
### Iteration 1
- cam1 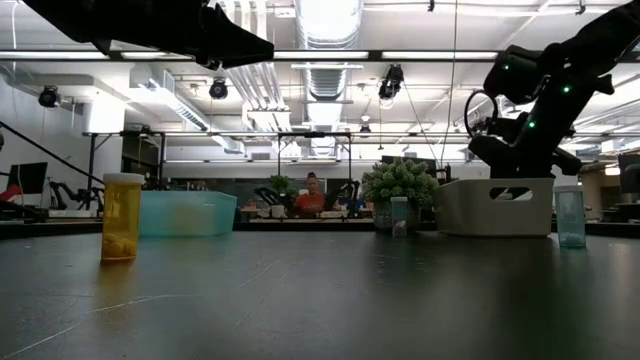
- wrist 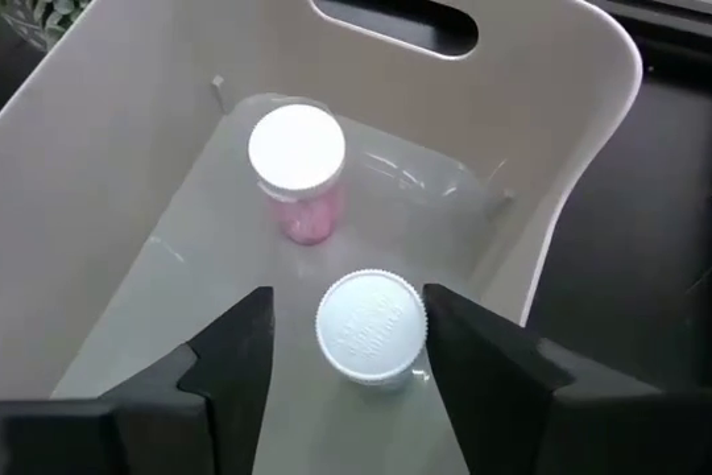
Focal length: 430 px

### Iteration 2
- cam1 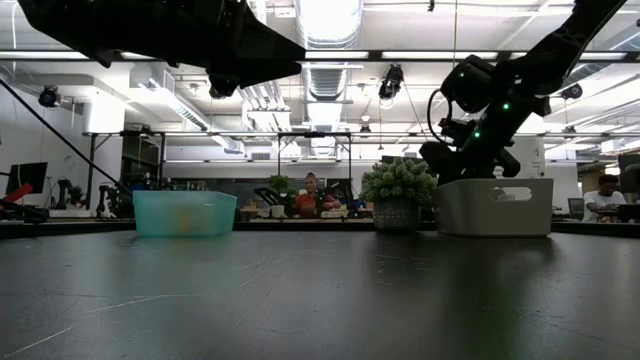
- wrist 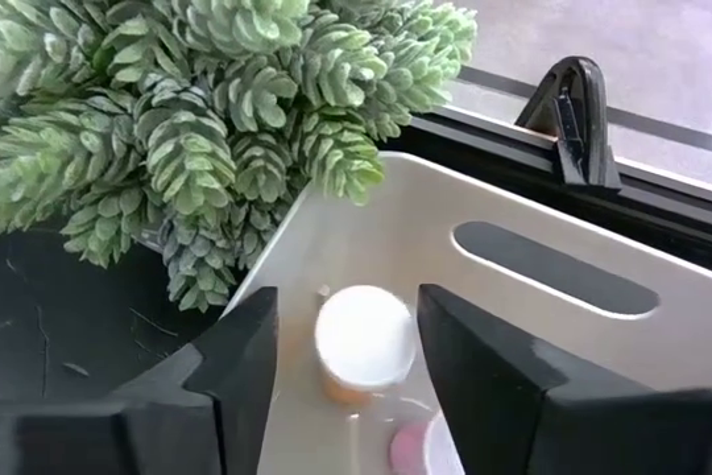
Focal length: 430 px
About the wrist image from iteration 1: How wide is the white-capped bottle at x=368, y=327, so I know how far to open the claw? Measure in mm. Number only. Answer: 25
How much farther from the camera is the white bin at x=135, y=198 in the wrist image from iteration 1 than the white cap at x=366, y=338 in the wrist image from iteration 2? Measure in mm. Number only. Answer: 54
